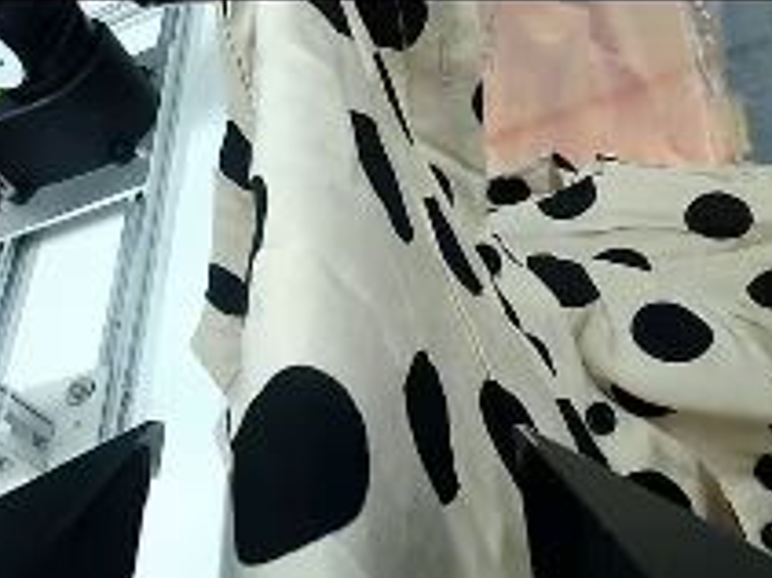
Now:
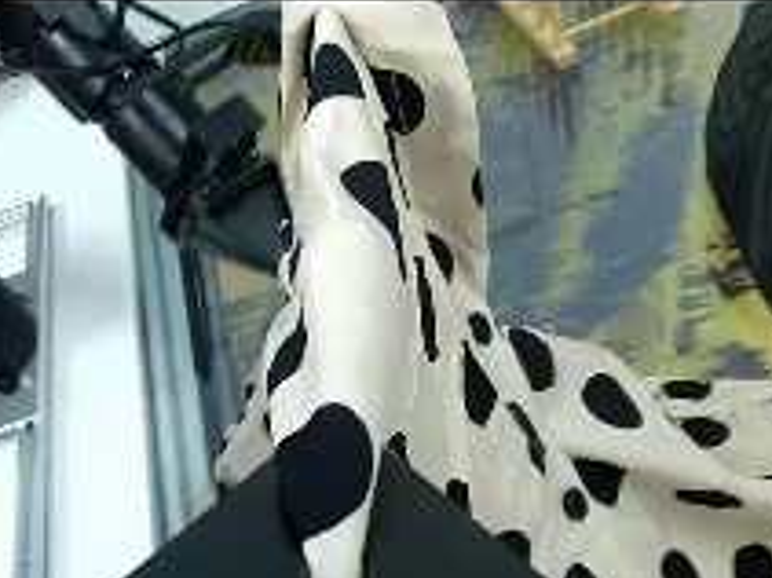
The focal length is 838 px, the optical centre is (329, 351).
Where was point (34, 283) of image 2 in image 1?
[162, 58]
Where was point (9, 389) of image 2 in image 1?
[124, 159]
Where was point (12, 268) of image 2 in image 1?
[142, 46]
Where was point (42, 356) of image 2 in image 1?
[160, 129]
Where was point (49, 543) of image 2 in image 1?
[142, 308]
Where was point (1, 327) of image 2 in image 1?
[119, 94]
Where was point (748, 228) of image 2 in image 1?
out of view
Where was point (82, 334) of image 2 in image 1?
[202, 109]
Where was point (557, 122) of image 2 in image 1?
out of view
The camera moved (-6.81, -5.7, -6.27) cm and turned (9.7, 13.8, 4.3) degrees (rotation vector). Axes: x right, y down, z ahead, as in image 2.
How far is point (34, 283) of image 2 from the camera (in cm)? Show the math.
Match in image 1: (162, 58)
Lens distortion: small
With the camera's turn undone = (162, 58) rotated by (-9.7, -13.8, -4.3) degrees = (-68, 214)
Disparity in x = -68 − 34 = -102 px
Pixels from centre = -68 − 329 = -397 px
Depth = (focal length × move right − pixels from centre × move ahead) / disparity = (838 × (-6.81) − (-397) × (-6.27)) / (-102) = (-5706.78 − 2489.19) / (-102) = -8195.97 / (-102) = 80.4 cm
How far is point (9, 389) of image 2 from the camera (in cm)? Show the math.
Match in image 1: (124, 159)
Lens distortion: small
With the camera's turn undone = (124, 159) rotated by (-9.7, -13.8, -4.3) degrees = (-110, 318)
Disparity in x = -110 − 9 = -119 px
Pixels from centre = -110 − 329 = -439 px
Depth = (focal length × move right − pixels from centre × move ahead) / disparity = (838 × (-6.81) − (-439) × (-6.27)) / (-119) = (-5706.78 − 2752.53) / (-119) = -8459.31 / (-119) = 71.1 cm
